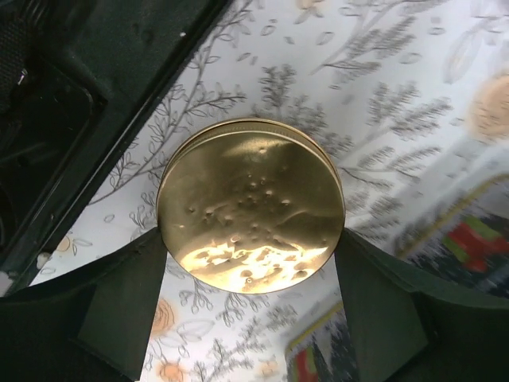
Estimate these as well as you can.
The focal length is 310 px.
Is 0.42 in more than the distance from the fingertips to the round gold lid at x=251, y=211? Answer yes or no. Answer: no
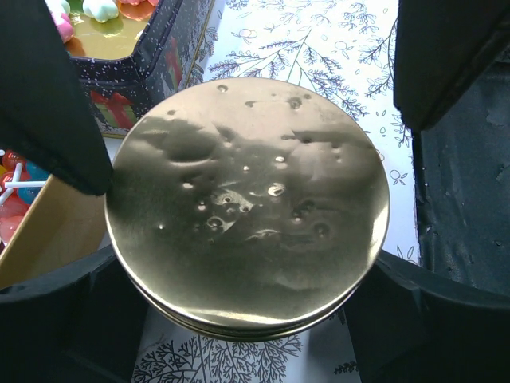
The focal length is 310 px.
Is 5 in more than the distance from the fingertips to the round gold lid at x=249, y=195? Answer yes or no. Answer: yes
